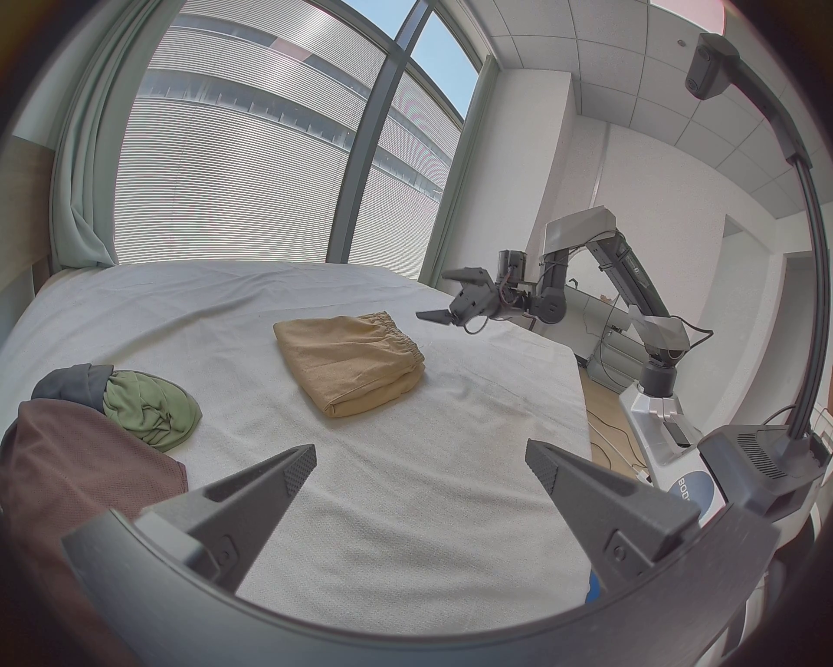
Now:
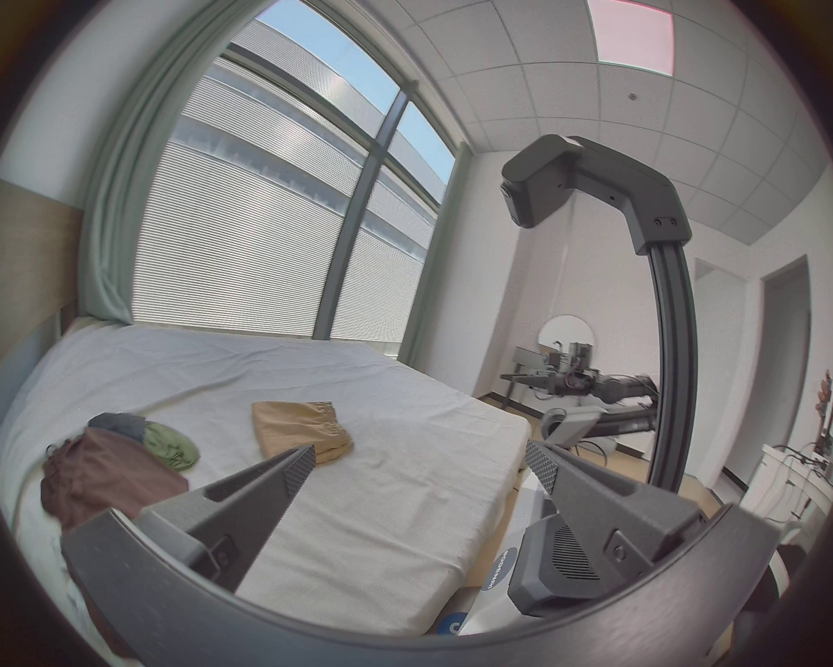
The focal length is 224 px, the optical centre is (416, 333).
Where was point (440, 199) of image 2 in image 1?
[464, 116]
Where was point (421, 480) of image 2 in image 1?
[519, 411]
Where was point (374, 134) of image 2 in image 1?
[393, 36]
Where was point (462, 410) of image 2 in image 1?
[513, 334]
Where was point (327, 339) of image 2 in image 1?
[344, 263]
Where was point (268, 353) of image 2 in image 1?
[282, 274]
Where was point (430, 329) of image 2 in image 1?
[452, 255]
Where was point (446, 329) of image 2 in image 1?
[471, 255]
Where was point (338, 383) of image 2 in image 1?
[375, 302]
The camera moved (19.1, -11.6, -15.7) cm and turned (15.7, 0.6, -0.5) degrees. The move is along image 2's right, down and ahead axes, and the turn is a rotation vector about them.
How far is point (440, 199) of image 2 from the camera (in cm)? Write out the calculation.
Match in image 1: (464, 116)
Lens distortion: too large to triangulate
Depth ≈ 241.9 cm
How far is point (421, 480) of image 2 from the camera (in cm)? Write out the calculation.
Match in image 1: (519, 411)
Lens distortion: too large to triangulate
Depth ≈ 52.4 cm
